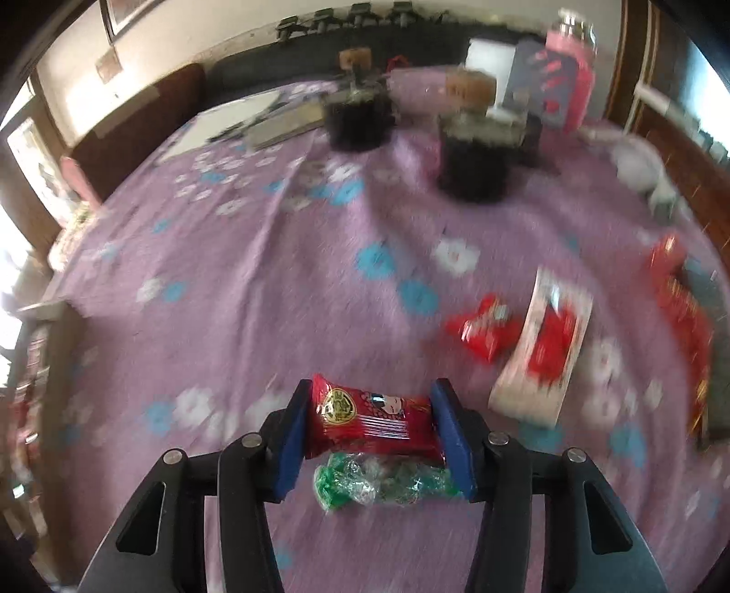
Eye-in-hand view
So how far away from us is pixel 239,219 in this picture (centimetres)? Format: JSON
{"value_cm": 19.6}
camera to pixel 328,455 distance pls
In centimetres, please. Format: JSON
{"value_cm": 11.4}
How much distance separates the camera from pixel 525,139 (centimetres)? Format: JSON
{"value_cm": 20.2}
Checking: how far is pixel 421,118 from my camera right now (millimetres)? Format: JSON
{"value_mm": 246}
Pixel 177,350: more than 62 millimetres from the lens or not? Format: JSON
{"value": true}
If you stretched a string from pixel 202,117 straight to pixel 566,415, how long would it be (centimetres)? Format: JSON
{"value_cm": 67.2}
